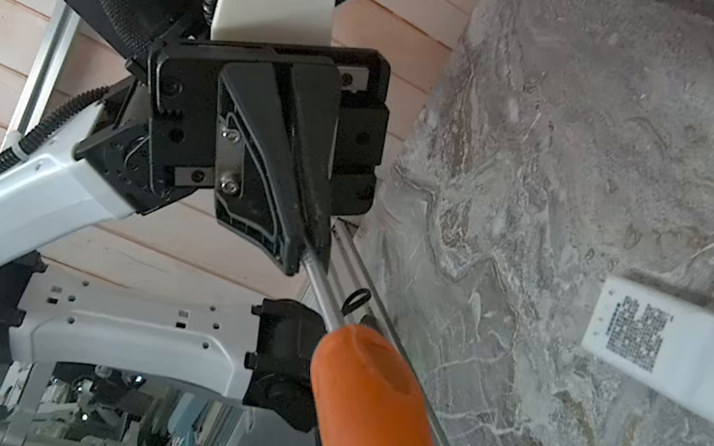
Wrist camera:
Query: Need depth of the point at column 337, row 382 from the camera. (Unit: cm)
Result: about 11.7 centimetres
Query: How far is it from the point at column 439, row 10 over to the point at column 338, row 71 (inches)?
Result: about 23.6 inches
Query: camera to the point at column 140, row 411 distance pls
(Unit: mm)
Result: about 1364 millimetres
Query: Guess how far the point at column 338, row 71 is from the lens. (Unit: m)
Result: about 0.220 metres
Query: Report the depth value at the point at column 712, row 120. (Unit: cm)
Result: about 36.6 centimetres
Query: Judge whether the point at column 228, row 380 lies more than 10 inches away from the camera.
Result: yes
